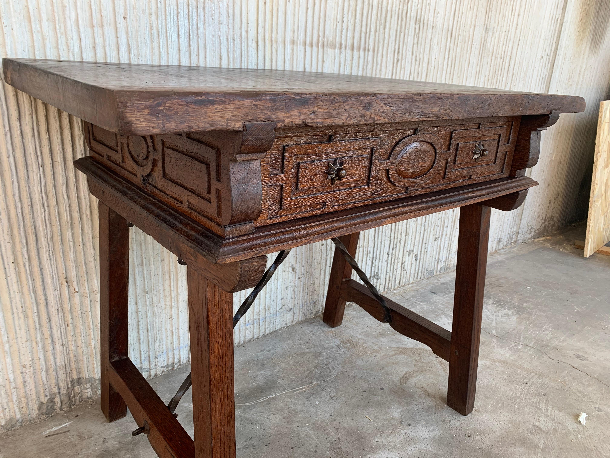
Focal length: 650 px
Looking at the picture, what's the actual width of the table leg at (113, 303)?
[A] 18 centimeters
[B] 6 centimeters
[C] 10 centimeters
[B] 6 centimeters
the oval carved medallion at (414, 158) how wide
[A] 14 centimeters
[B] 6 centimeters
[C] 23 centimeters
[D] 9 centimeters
[D] 9 centimeters
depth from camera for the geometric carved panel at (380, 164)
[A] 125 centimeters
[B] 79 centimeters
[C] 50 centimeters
[A] 125 centimeters
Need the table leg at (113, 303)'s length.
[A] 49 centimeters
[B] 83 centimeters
[A] 49 centimeters
